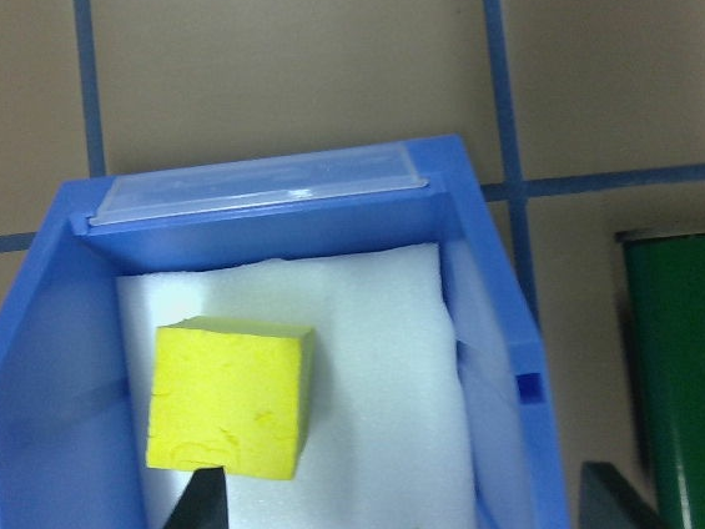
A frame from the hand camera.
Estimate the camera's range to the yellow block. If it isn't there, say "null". 238 mm.
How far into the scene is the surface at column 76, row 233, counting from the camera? 268 mm.
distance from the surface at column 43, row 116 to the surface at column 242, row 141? 119 mm.
